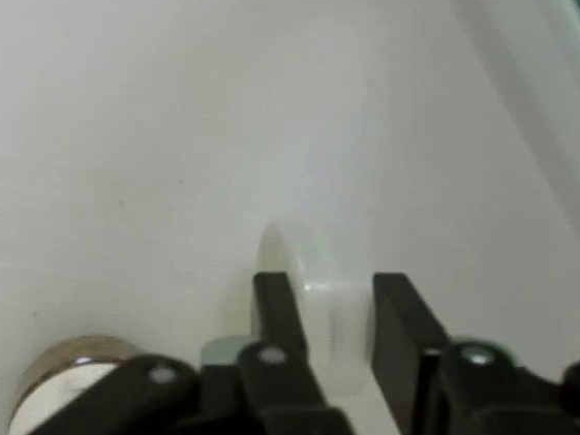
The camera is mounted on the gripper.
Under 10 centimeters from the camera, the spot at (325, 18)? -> no
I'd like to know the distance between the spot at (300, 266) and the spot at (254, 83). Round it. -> approx. 5 centimeters
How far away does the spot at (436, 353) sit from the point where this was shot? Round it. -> approx. 14 centimeters
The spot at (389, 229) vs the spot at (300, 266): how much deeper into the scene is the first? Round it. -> approx. 3 centimeters
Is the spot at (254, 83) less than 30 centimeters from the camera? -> yes
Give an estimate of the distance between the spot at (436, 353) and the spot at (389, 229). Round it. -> approx. 9 centimeters
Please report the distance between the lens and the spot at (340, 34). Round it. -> approx. 21 centimeters
